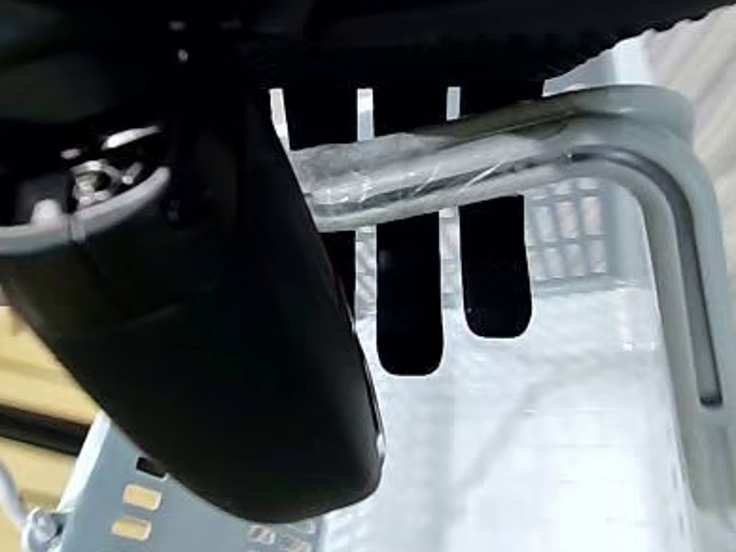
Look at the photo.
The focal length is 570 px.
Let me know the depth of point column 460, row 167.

Around 3.4 inches.

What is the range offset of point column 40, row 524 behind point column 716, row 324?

5.8 inches more distance.

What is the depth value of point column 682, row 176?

It's about 3.5 inches away.

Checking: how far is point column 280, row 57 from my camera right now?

2.5 inches or so.

